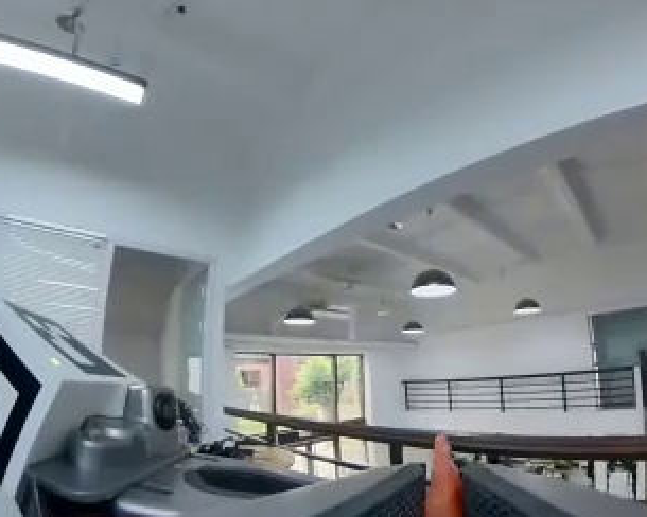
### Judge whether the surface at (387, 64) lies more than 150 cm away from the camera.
yep

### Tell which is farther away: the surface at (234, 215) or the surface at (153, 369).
the surface at (153, 369)

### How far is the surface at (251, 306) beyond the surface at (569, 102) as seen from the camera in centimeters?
491 cm

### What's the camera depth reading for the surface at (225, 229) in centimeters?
318 cm

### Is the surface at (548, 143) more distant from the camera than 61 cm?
yep

